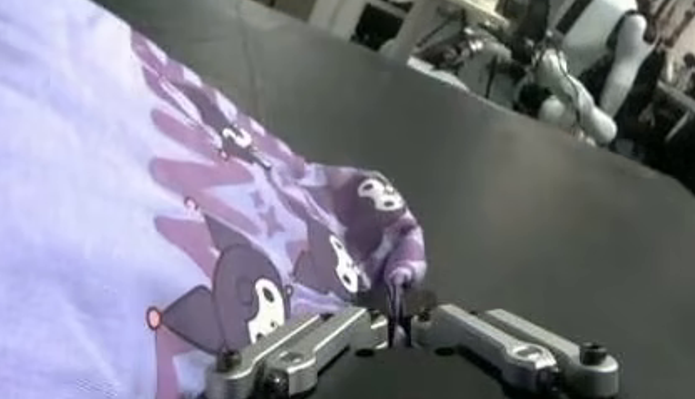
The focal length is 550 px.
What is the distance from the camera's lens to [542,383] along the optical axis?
159mm

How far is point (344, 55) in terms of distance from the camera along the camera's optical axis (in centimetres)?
49.3

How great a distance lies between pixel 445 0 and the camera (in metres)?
1.420

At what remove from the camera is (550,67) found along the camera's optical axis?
163.8cm

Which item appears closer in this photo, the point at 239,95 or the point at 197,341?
the point at 197,341

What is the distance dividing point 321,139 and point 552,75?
1503mm

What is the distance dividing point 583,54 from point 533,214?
1.724 meters

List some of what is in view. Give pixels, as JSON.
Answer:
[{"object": "T-shirt", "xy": [37, 192]}]

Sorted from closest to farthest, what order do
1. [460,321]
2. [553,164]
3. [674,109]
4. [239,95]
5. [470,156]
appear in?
[460,321] → [239,95] → [470,156] → [553,164] → [674,109]

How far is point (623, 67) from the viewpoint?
1767 mm

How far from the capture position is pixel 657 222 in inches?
21.59

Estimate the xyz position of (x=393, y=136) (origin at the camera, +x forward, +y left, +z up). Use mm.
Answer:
(398, -34, 47)

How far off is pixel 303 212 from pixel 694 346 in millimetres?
285

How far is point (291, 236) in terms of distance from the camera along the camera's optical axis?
0.241 meters

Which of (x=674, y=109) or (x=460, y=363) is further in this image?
(x=674, y=109)

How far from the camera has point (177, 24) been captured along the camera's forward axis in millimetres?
372

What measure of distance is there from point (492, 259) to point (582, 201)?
8.59 inches

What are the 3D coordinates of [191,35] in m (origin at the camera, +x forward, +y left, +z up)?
(0.368, 0.105, 0.110)
